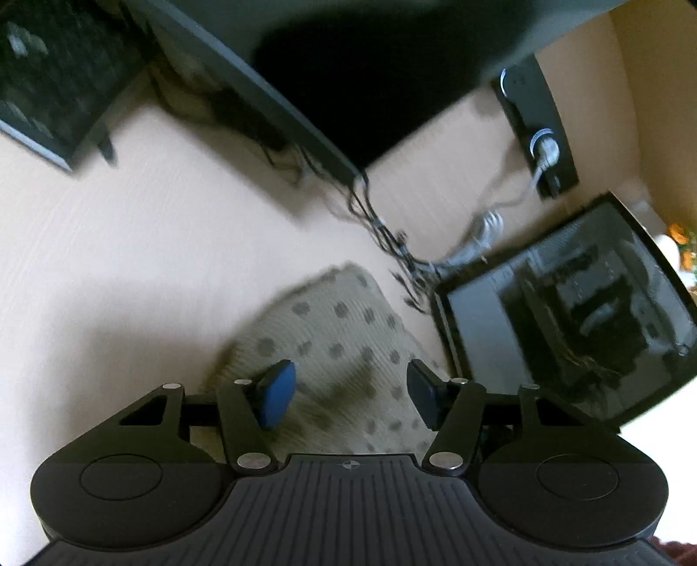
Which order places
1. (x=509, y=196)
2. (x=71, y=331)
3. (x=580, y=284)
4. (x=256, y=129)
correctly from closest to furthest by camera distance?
(x=71, y=331) → (x=256, y=129) → (x=580, y=284) → (x=509, y=196)

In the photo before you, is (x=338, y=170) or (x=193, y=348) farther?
(x=338, y=170)

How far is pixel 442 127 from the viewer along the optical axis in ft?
1.40

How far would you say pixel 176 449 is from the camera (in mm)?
61

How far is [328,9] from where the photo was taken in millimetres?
153

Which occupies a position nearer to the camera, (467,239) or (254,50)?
(254,50)

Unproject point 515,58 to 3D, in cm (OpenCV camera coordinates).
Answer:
(13.2, -18.4, 18.5)

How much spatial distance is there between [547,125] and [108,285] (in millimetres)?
575

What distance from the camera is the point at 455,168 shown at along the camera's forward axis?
0.48 metres

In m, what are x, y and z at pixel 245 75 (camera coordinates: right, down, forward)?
(-0.068, -0.144, 0.177)

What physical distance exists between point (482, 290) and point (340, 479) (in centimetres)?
54.8

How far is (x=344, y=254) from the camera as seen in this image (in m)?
0.41

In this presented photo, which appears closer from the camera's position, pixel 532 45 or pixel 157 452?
pixel 157 452

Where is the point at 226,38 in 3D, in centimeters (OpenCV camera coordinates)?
(-7.8, -16.4, 15.5)

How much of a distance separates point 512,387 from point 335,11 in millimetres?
497

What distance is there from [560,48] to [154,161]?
1.772ft

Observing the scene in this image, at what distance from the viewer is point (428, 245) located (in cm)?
59.8

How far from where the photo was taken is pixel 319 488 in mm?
54

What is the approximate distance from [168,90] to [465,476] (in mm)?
359

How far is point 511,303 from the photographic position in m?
0.51

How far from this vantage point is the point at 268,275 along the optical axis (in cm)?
26.7

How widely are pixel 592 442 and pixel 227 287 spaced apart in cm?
22.3

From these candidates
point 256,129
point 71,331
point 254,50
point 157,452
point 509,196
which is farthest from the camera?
point 509,196
